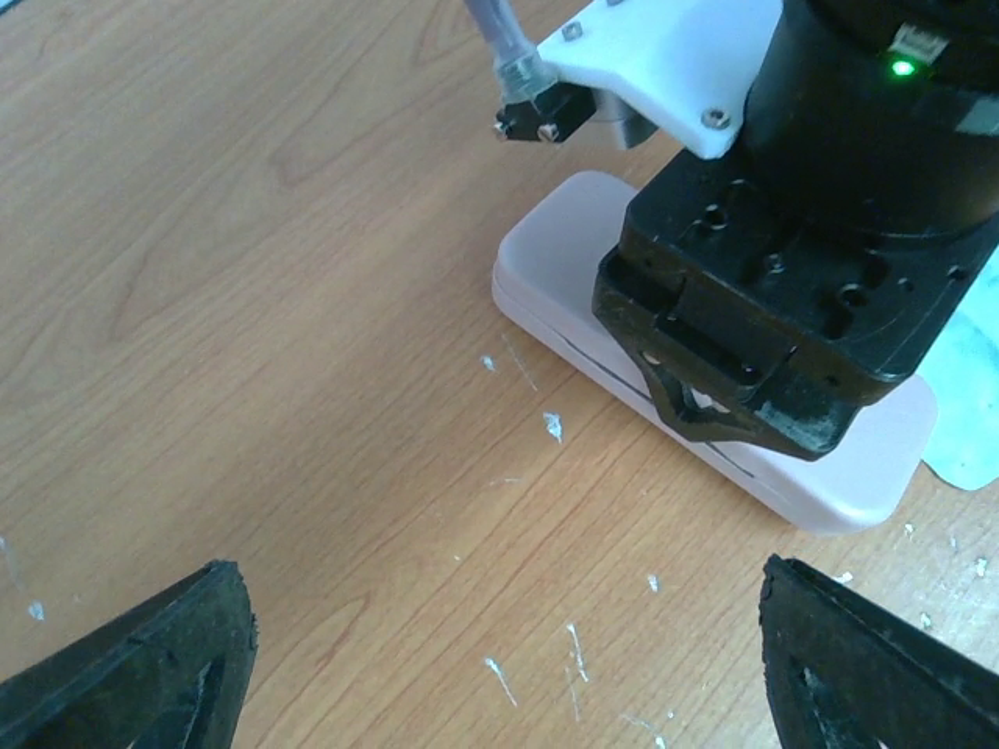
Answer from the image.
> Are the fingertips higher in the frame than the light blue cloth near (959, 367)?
No.
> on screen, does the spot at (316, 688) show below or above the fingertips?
The spot at (316, 688) appears below the fingertips in the picture.
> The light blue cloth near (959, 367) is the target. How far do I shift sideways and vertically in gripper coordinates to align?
You'd move 18.5 centimetres right and 2.7 centimetres down.
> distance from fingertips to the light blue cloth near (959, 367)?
24.2 centimetres in a straight line.
